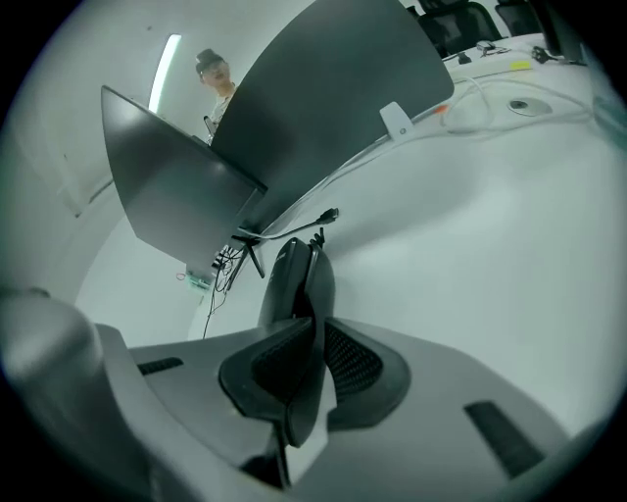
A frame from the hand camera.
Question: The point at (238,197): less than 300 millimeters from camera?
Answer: Yes.

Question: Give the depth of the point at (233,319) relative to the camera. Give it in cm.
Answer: 38.1 centimeters.

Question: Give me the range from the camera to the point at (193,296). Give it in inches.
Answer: 50.8 inches.

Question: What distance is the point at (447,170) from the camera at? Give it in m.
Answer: 0.127 meters.

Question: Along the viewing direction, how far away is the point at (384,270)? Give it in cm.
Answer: 14.1 centimeters.

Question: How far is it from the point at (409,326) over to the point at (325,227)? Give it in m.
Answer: 0.188 meters.

